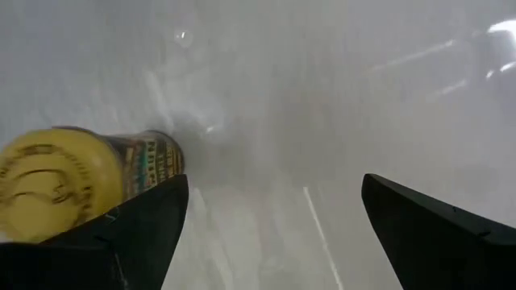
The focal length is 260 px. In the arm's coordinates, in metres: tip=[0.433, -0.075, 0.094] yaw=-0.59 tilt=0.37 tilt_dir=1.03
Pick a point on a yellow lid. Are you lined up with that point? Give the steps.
Yellow lid: pixel (61, 188)
Going straight down, the gripper lands at: (272, 168)
Error right in the picture ~ -0.082 m
Error up in the picture ~ 0.002 m
Picture right, in the arm's axes = (cos(yaw), sin(yaw)) = (cos(-0.59), sin(-0.59)) = (0.831, -0.556)
Picture up, in the arm's axes = (-sin(yaw), cos(yaw)) = (0.556, 0.831)
Move = error right * picture right + error up * picture up = -0.082 * (0.831, -0.556) + 0.002 * (0.556, 0.831) = (-0.067, 0.047) m
New position = tip + move = (0.433, -0.075) + (-0.067, 0.047) = (0.366, -0.028) m
Distance to move = sqrt((-0.067)**2 + 0.047**2) = 0.082 m
Lined up (within 0.02 m)? 0.082 >= 0.02, so no
